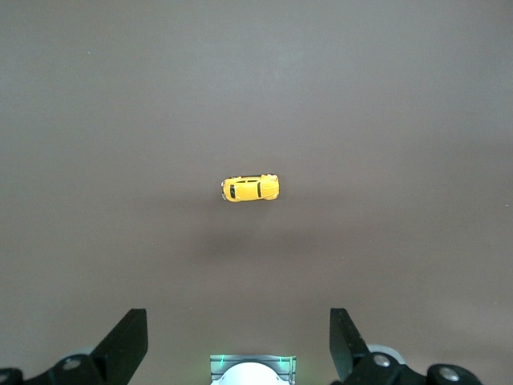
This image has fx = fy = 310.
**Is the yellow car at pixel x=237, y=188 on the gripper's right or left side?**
left

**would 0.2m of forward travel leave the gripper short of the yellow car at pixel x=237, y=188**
yes

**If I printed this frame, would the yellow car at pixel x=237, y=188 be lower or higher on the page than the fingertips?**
higher

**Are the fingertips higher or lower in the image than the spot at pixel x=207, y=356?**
higher

